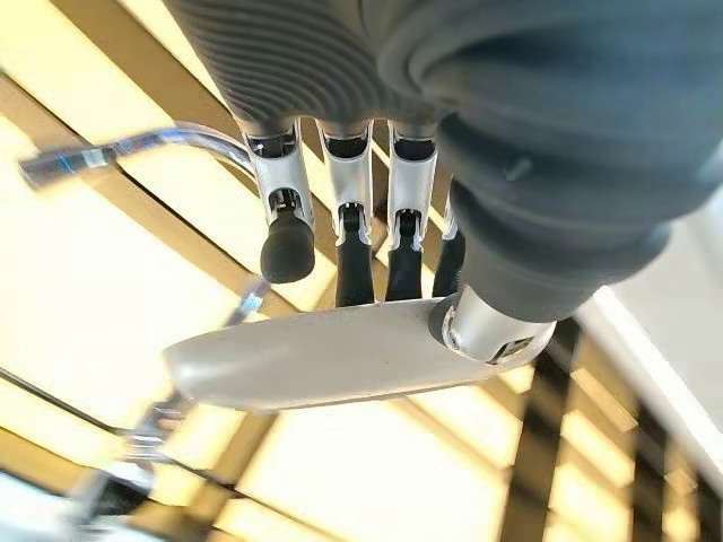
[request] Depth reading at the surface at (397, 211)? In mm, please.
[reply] 150mm
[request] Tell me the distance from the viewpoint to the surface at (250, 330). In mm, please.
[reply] 121mm
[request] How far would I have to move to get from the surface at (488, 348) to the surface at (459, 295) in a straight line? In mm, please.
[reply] 17mm
